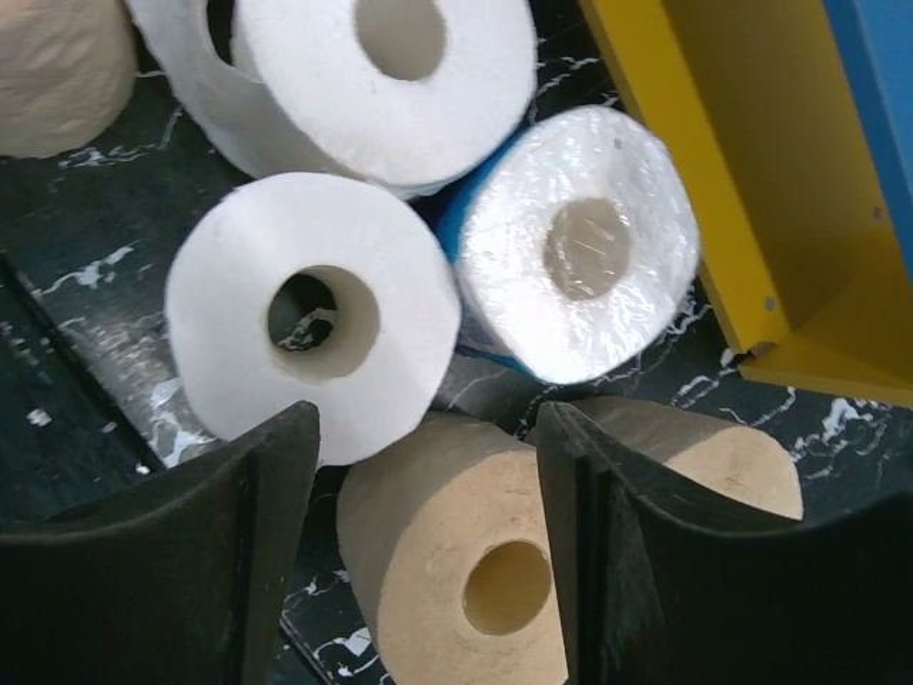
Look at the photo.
Verify: TCP axis passes within 2 cm of the bare white roll at pixel (334, 229).
a. No b. Yes
-> a
What is the fingertip distance to the fat tan roll at pixel (731, 457)?
a. 157.4 cm b. 18.5 cm c. 77.1 cm d. 37.8 cm
-> b
What is the depth gap between the gripper fingertips and the bare white roll at pixel (334, 229), along the approach direction only?
a. 7.6 cm b. 30.7 cm c. 3.8 cm d. 15.3 cm
-> a
